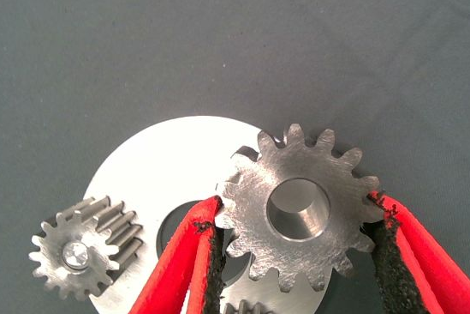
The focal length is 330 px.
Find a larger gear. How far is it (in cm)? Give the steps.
Location: (307, 238)
Edges: (222, 210), (375, 205)
Size in the image = sqrt((375 - 222)**2 + (210 - 205)**2) = 153 px
Real size ~ 3.7 cm
Depth = focal length * real size / size in the image = 330 * 3.7 / 153 = 8.0 cm
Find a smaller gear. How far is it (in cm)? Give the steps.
Location: (88, 243)
Edges: (55, 215), (117, 277)
Size in the image = sqrt((117 - 55)**2 + (277 - 215)**2) = 88 px
Real size ~ 4.0 cm
Depth = focal length * real size / size in the image = 330 * 4.0 / 88 = 15.0 cm
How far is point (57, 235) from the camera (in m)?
0.146
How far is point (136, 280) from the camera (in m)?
0.173
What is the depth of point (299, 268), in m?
0.079
